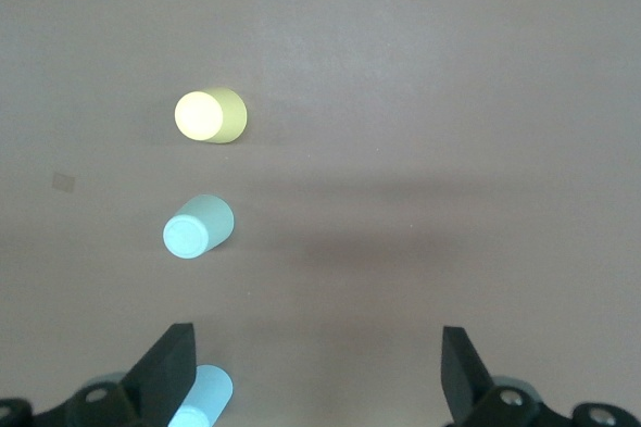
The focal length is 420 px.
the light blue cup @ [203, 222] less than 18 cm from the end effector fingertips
No
